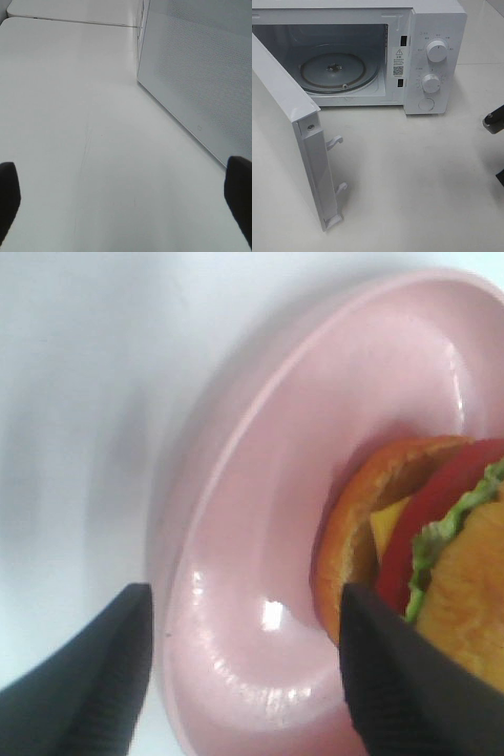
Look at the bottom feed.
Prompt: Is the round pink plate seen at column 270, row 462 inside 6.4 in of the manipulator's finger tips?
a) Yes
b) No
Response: a) Yes

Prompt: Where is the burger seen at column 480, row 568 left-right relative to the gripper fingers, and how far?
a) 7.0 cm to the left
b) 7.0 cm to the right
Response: b) 7.0 cm to the right

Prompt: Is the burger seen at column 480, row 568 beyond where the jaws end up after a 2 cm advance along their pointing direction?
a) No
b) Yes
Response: b) Yes

